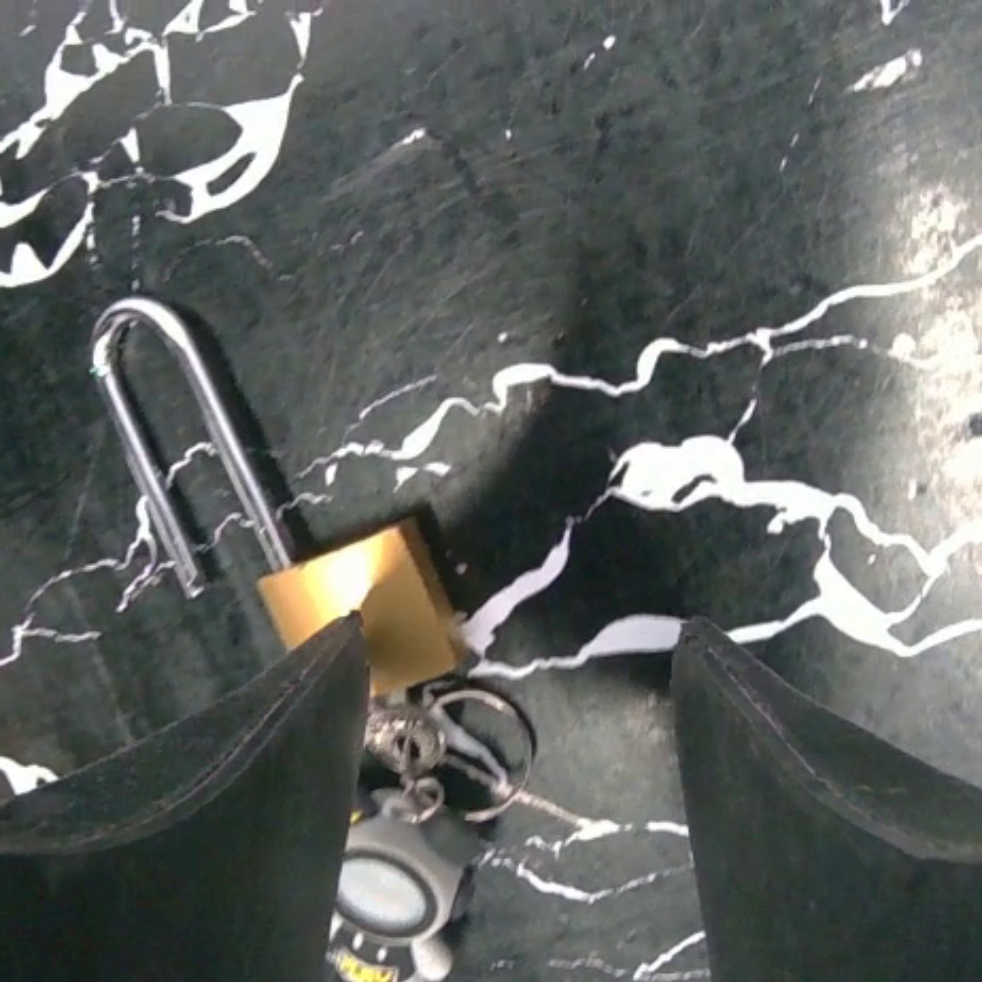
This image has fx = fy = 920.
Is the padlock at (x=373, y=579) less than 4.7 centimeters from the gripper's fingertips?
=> Yes.
